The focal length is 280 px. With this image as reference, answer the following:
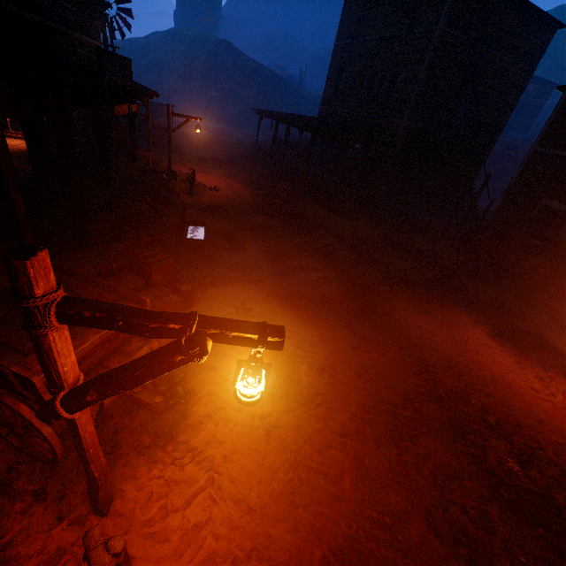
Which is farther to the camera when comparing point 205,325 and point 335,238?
point 335,238

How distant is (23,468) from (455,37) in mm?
21190

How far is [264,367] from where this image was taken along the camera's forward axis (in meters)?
2.12

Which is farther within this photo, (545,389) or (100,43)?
(100,43)

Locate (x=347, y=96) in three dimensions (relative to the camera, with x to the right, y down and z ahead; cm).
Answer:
(449, -1303, 1981)

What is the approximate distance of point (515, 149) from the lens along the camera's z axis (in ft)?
104

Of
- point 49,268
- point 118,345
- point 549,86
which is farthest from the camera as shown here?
point 549,86

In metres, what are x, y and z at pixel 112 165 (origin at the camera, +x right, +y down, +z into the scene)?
(-6.89, -4.74, 11.45)

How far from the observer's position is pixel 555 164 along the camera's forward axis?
11289 mm

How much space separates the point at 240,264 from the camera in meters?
8.83

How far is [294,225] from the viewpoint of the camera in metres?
12.8

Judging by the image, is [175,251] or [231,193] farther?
[231,193]

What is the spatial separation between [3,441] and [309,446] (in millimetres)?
4170

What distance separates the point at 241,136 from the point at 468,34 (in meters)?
28.7

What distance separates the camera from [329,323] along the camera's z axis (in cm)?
725

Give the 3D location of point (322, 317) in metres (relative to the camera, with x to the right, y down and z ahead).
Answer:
(1.03, 0.91, 7.39)

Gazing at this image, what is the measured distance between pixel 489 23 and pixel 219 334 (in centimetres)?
2101

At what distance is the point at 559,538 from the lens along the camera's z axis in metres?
4.07

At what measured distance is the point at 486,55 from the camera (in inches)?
591

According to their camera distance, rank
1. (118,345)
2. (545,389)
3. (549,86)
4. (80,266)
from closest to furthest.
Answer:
(118,345)
(80,266)
(545,389)
(549,86)

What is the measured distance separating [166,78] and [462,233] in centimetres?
6757

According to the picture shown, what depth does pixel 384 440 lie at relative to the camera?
15.7 feet

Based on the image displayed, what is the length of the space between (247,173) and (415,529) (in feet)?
64.7
